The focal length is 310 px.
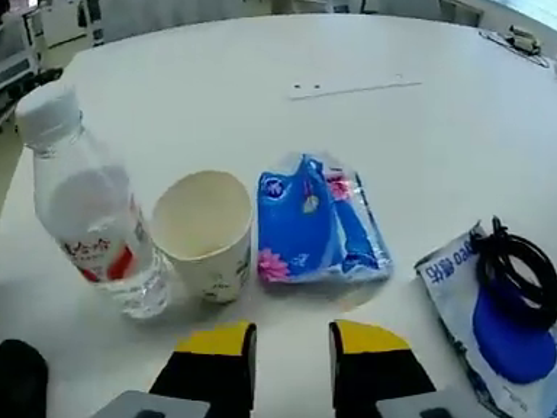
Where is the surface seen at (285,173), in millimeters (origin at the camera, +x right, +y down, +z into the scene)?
(7, -36, 312)

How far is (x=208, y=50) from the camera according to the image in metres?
0.612

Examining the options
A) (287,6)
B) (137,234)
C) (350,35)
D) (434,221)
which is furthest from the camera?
(287,6)

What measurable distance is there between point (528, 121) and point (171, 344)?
0.708 metres

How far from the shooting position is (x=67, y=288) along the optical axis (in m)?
0.221

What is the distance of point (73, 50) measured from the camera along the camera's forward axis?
3.134 meters

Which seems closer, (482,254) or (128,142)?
(482,254)

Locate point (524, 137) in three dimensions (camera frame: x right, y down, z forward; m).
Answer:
(0.446, -0.123, 0.413)

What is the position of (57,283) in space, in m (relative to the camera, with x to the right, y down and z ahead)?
(-0.204, 0.072, 0.223)

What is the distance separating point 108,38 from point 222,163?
82.6cm

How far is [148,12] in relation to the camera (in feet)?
2.592

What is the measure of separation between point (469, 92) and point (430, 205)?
15.91 inches

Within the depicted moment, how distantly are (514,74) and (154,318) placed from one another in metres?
1.073

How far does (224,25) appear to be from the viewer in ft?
2.579

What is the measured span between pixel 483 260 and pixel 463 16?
7.957ft

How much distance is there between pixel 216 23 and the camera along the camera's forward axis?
2.627 ft

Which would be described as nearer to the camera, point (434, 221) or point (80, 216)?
point (80, 216)

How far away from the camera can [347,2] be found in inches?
84.17

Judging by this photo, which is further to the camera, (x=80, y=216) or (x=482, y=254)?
(x=482, y=254)

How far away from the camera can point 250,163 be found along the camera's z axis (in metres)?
0.337

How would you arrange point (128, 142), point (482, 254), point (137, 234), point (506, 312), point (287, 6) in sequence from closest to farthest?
1. point (137, 234)
2. point (506, 312)
3. point (482, 254)
4. point (128, 142)
5. point (287, 6)

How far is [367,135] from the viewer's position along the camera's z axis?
0.381 meters
